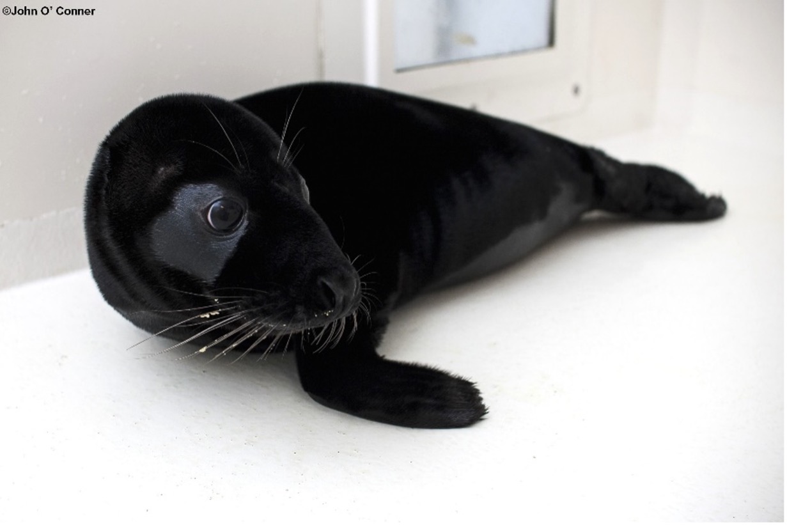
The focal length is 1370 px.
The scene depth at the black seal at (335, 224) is 1.4 m.
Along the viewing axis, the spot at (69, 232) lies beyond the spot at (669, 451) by 0.3 m.
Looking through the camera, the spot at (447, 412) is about 1.3 m away.
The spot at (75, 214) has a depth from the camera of 1.6 m.
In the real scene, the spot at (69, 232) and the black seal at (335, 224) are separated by 0.4 m, point to point.
